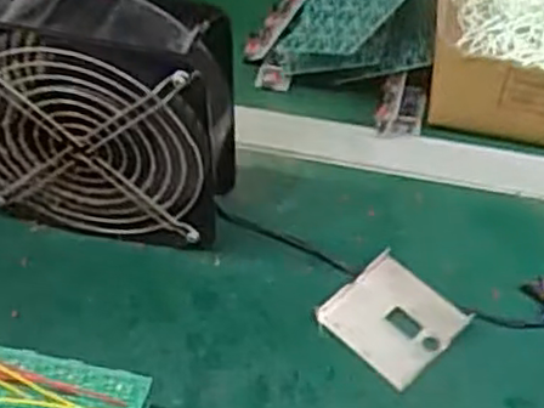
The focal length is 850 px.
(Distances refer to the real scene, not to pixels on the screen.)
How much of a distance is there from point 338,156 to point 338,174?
17 mm

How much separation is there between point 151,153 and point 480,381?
225mm

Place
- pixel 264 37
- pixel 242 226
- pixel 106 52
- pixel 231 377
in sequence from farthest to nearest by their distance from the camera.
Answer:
pixel 264 37 → pixel 242 226 → pixel 231 377 → pixel 106 52

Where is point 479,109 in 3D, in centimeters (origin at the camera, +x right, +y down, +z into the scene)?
(14.8, -6.7, 59.5)

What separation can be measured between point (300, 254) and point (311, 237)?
1.4cm

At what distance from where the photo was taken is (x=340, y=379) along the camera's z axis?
47.3 cm

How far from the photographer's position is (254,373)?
0.47 metres

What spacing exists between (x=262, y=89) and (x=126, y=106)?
0.721 feet

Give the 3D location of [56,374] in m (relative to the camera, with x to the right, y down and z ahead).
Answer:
(-0.109, 0.086, 0.441)

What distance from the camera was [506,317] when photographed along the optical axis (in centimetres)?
50.0

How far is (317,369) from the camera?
0.47 m

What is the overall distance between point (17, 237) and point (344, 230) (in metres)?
0.21

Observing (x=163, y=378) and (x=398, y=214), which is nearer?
(x=163, y=378)

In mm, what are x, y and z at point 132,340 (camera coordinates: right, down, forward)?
(-79, 78, 493)

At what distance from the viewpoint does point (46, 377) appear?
43.9 cm

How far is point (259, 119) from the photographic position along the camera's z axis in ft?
2.03

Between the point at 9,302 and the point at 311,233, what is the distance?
0.19 metres

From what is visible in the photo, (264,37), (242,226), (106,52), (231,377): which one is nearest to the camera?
(106,52)

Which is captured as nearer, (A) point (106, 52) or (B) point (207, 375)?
(A) point (106, 52)

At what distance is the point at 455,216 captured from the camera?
55.2 cm

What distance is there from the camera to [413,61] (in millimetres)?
616

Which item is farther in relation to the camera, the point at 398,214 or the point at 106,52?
the point at 398,214

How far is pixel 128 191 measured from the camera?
1.644 ft
